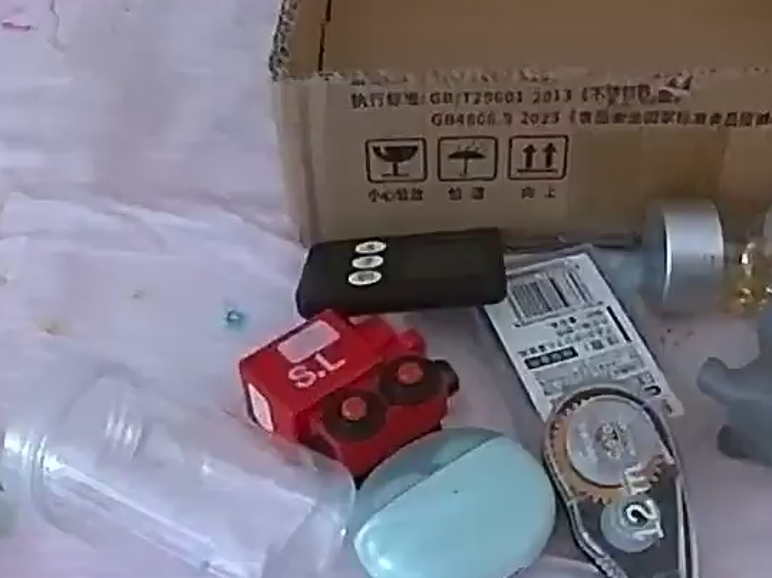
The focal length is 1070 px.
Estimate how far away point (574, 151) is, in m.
0.35
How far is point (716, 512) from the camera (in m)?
0.31
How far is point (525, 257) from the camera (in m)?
0.38
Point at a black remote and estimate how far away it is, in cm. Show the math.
Location: (462, 264)
Opposite edges: (300, 281), (504, 265)
Span in pixels = √((504 - 300)² + (281 - 265)²) = 205 px
Physical span ≈ 6.8 cm
Depth = focal length · physical span / span in pixels = 1070 · 6.8 / 205 = 35.5 cm
